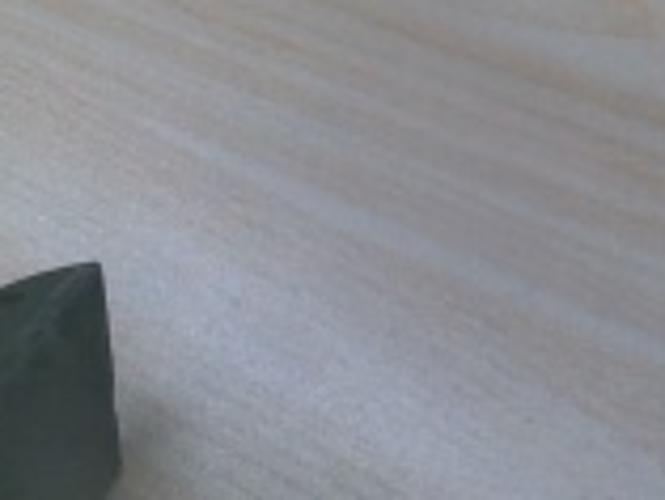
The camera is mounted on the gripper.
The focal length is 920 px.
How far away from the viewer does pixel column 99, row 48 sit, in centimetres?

From the viewpoint of this photo, pixel column 99, row 48 is 13.9 centimetres away.

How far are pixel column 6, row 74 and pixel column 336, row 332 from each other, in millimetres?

The Euclidean distance from pixel column 6, row 74 to pixel column 336, row 332 measures 64 millimetres.

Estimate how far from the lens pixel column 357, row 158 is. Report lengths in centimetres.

The camera sees pixel column 357, row 158 at a depth of 12.7 centimetres.

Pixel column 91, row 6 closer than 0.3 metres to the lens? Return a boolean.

True

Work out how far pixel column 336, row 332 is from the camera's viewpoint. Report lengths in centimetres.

The distance from the camera to pixel column 336, row 332 is 11.5 centimetres.

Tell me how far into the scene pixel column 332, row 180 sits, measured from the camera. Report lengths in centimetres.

Measured from the camera, pixel column 332, row 180 is 12.6 centimetres away.

